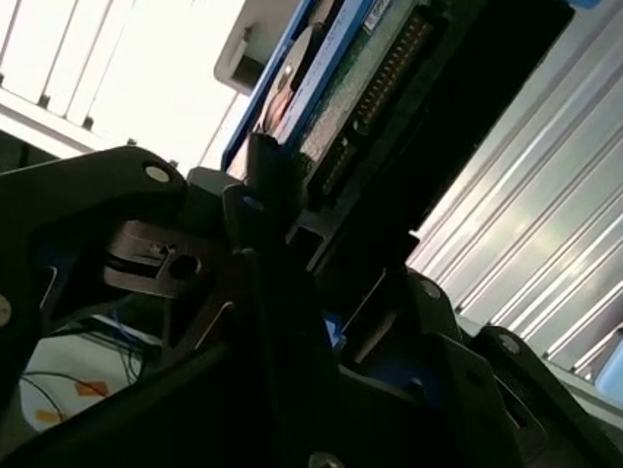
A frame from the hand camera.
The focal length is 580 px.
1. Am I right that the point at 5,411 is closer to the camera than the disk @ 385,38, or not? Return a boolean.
True
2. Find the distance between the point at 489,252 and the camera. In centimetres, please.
Approximately 56.1 cm.
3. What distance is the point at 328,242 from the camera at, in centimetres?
Approximately 12.7 cm.
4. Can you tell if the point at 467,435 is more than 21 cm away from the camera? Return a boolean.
False
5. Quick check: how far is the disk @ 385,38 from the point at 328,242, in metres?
Approximately 0.043 m.
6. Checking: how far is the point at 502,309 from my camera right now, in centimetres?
Approximately 59.7 cm.
